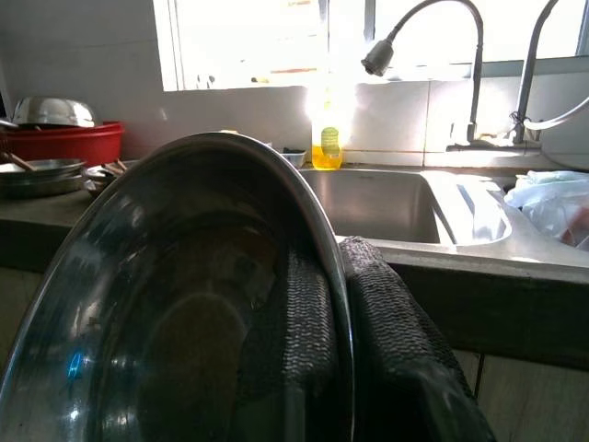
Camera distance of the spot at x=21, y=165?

719 mm

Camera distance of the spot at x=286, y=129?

925 mm

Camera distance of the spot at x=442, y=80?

787 mm

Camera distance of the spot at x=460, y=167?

812 mm

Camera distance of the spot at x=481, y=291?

324 mm

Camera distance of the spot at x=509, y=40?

794 mm

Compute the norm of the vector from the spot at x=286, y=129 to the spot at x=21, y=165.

560 mm

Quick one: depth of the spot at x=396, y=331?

62 mm

